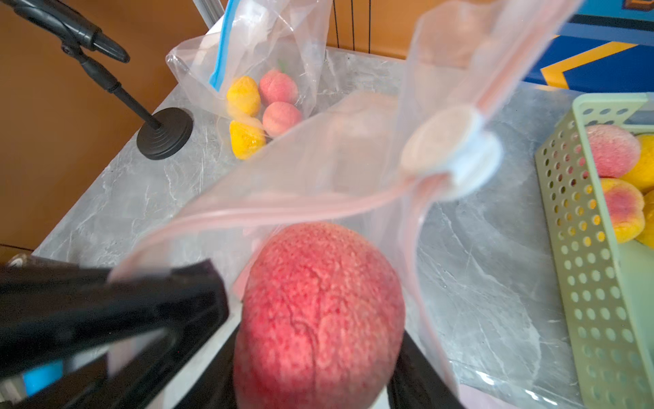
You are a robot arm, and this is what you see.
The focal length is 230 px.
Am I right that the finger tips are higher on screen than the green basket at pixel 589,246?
no
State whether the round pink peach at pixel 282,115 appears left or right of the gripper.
left
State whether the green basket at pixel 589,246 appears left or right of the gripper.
right
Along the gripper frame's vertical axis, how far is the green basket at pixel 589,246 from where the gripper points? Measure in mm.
down 47 mm
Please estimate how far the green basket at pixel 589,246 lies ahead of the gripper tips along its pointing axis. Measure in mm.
about 116 mm
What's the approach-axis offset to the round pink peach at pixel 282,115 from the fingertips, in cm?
about 31.7 cm
